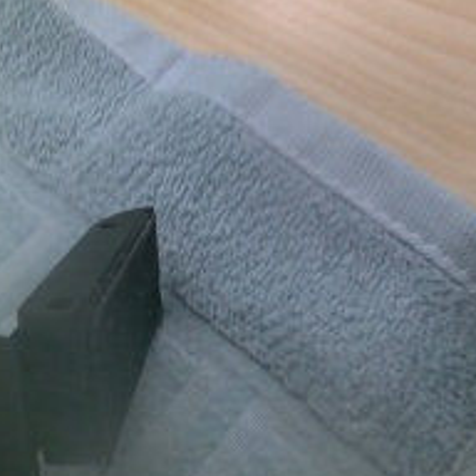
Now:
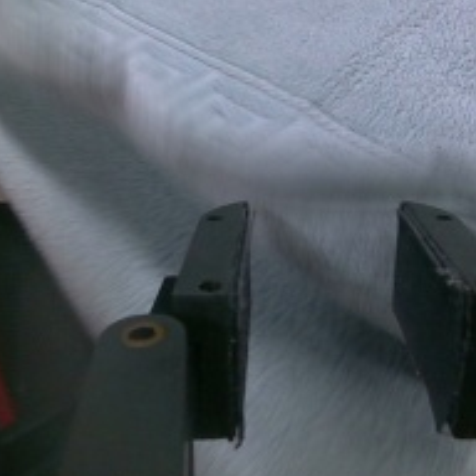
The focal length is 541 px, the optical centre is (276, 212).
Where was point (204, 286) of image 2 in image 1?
on the gripper
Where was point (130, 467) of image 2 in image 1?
on the gripper
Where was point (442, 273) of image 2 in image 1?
on the gripper
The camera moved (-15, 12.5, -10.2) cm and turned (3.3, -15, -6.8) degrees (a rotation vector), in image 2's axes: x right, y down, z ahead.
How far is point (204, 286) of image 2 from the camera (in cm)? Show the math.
Same point in image 1: it moves with the camera, so can't triangulate
Depth ~ 7.9 cm
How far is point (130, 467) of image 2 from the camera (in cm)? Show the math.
Same point in image 1: it moves with the camera, so can't triangulate
Depth ~ 5.1 cm
